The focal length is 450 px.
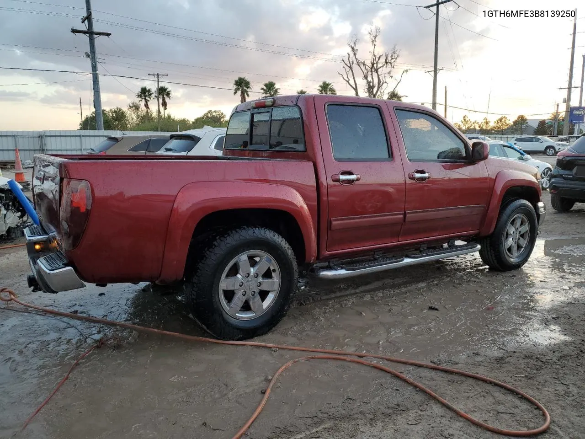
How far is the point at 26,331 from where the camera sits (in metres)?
3.68

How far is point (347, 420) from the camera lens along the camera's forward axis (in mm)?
2492

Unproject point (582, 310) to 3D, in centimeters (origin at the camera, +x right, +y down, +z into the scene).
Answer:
(262, 82, 409)

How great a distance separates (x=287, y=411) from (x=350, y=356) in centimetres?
78

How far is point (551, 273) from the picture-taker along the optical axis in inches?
209

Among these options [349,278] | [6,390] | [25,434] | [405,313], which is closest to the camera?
[25,434]

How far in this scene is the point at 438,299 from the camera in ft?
14.5

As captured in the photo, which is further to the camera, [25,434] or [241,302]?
[241,302]

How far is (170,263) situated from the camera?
3.09m

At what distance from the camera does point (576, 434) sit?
2379 mm

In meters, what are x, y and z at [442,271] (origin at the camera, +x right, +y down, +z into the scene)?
(1.79, 0.62, 5.43)

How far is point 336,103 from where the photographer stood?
156 inches

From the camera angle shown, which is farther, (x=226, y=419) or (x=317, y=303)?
(x=317, y=303)

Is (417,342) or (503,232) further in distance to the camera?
(503,232)

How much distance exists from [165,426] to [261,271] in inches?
51.3

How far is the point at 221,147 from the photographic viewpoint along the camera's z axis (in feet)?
24.3

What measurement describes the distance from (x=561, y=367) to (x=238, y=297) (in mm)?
2282

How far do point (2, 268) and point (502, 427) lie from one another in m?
5.72

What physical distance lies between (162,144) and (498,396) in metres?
9.04

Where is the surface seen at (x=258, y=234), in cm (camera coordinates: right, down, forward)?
(-25, 11, 337)

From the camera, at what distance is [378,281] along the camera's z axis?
4.99 meters

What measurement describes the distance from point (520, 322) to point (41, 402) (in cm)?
362

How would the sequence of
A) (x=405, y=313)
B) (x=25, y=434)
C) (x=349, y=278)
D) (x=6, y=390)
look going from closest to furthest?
(x=25, y=434)
(x=6, y=390)
(x=405, y=313)
(x=349, y=278)
